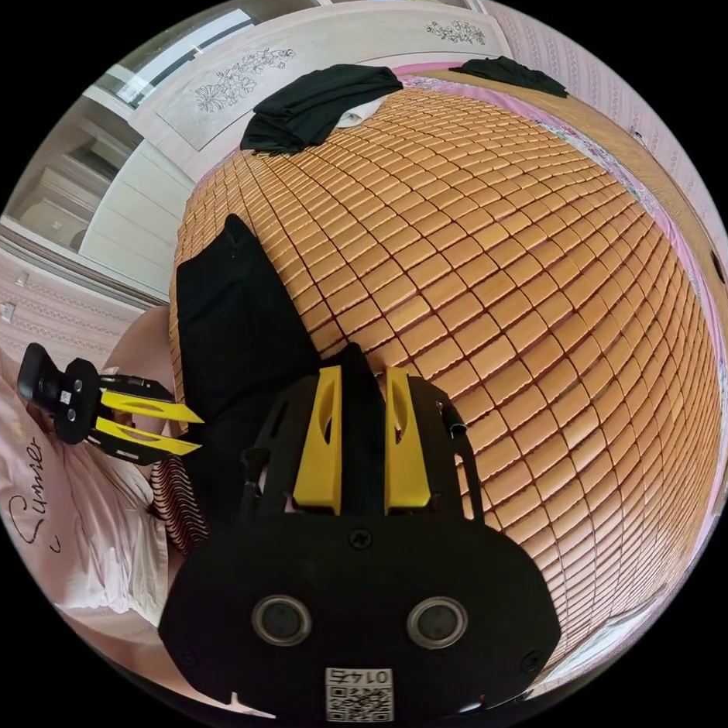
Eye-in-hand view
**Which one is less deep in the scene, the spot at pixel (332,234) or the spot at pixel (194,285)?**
The spot at pixel (332,234)

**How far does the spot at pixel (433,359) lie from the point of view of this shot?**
18.4 cm

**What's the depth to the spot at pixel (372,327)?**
20.8 cm

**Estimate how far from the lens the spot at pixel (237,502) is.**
20.6 cm

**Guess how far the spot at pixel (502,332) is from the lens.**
16.8 cm

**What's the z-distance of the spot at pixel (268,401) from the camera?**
21.1 cm

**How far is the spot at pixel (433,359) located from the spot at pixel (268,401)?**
16.8 cm

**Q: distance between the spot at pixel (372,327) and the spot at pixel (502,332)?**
12.0 cm

